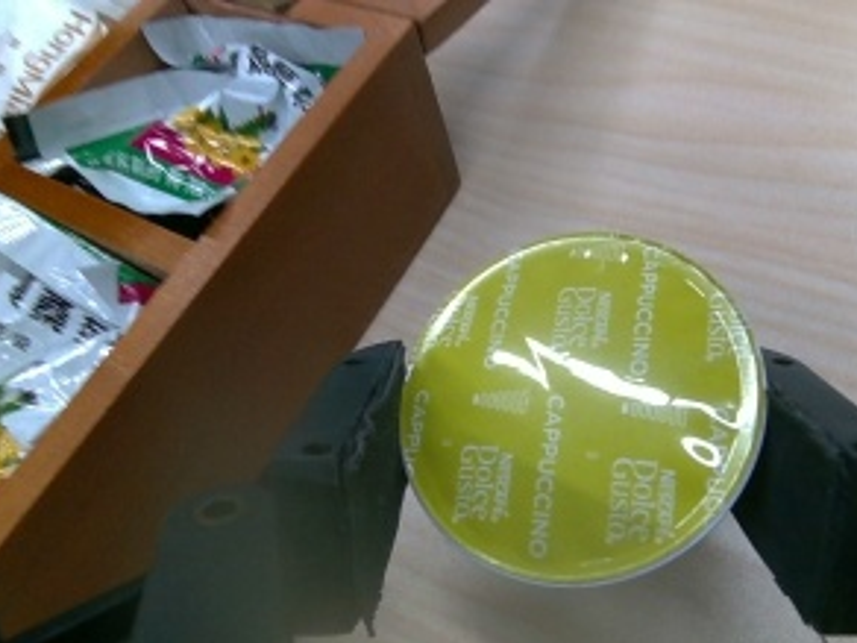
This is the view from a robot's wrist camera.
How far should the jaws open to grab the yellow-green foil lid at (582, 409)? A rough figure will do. roughly 2 inches
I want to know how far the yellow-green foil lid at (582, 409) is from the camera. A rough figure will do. roughly 3 inches
